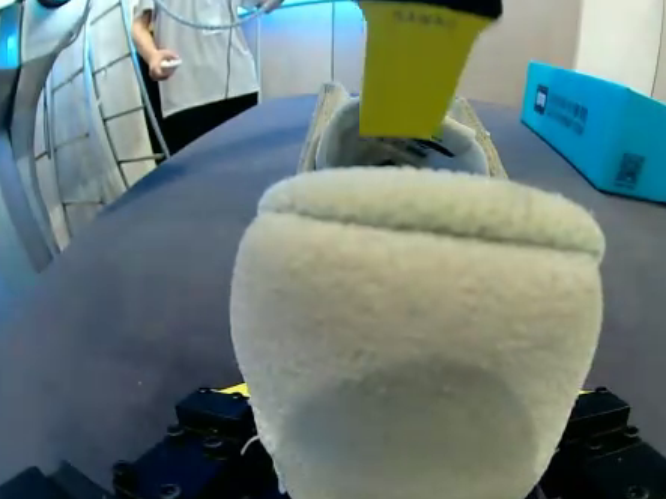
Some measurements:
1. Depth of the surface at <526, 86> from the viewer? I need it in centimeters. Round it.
Maybe 50cm.
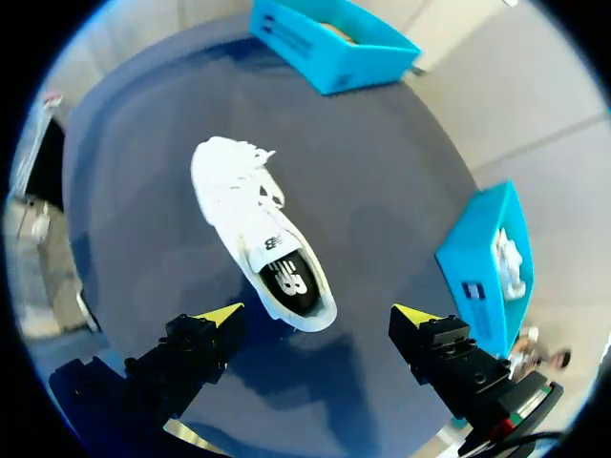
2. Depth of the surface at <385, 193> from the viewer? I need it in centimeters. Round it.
Maybe 36cm.
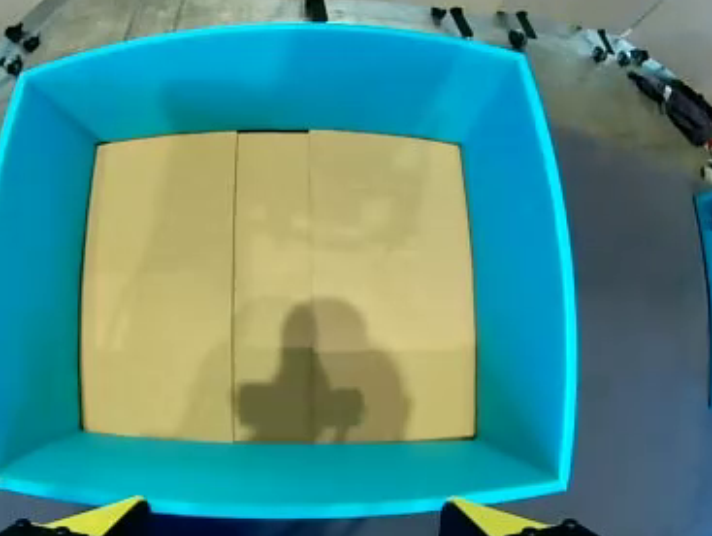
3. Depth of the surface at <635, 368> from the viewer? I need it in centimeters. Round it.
Maybe 38cm.
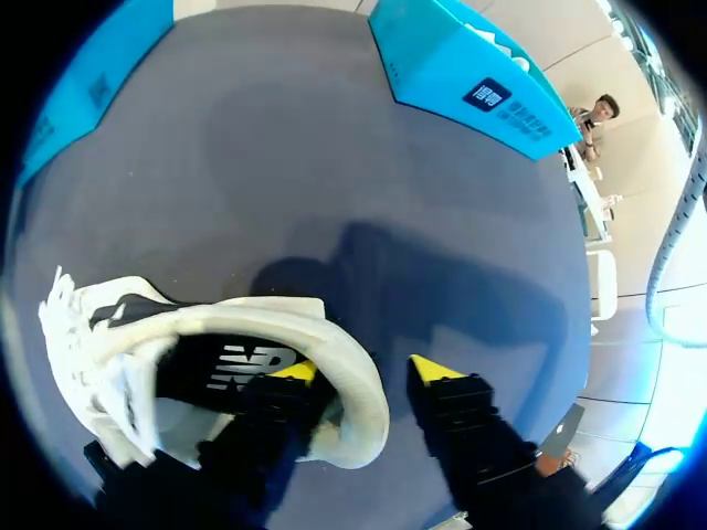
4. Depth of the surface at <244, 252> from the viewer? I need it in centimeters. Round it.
Maybe 16cm.
